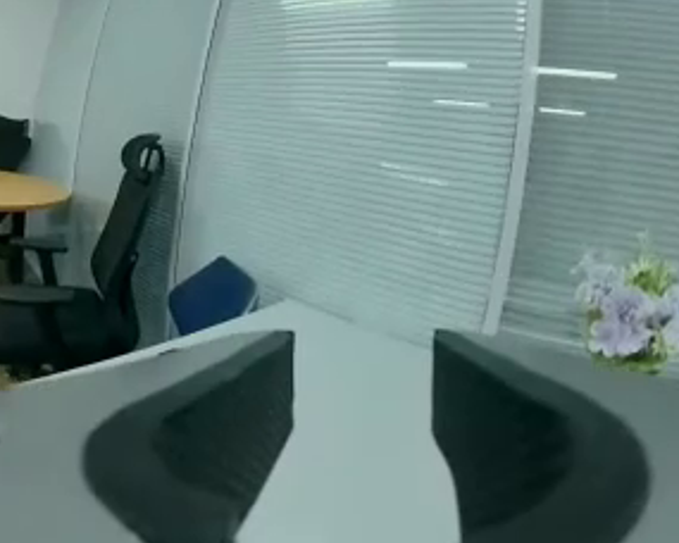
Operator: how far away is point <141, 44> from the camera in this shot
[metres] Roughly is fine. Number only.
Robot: 1.28
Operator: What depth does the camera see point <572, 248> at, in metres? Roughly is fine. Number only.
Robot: 0.67
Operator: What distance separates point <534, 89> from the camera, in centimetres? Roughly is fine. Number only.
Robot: 62
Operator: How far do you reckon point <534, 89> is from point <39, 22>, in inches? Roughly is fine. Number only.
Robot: 131
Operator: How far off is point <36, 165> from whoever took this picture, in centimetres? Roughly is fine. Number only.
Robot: 211
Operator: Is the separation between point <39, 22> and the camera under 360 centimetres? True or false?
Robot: True.
